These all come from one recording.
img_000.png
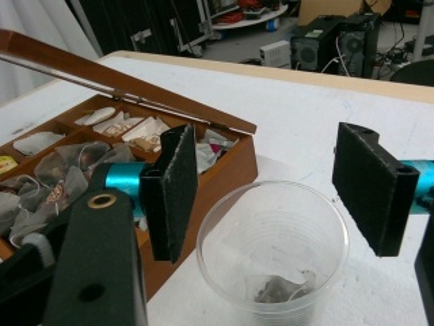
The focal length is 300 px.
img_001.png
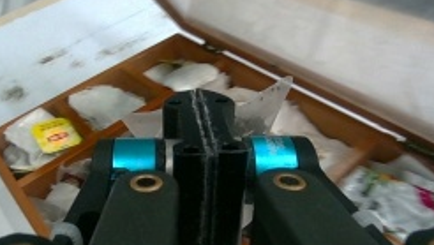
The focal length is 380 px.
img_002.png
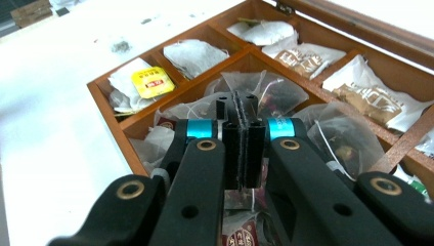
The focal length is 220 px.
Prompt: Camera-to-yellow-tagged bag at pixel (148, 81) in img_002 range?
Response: 0.180 metres.

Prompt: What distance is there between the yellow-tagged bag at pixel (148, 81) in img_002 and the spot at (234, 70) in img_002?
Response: 0.071 metres.

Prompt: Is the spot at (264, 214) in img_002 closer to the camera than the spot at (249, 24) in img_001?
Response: Yes.

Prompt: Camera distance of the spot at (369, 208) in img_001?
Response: 0.204 metres.

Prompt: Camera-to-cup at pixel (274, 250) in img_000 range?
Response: 0.186 metres.

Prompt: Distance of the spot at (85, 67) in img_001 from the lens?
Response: 0.413 metres.

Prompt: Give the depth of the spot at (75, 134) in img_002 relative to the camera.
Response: 0.227 metres.

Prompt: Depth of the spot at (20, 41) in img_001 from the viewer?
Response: 0.468 metres.

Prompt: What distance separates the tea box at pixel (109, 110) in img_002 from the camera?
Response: 0.169 metres.

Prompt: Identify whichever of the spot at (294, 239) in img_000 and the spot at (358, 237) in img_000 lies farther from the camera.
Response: The spot at (358, 237) in img_000.

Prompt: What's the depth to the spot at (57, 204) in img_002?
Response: 0.184 metres.

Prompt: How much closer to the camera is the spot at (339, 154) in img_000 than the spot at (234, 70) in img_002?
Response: 0.077 metres.

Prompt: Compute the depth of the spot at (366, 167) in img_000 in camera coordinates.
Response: 0.085 metres.

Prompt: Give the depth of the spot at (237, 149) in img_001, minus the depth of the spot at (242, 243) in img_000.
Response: -0.087 metres.

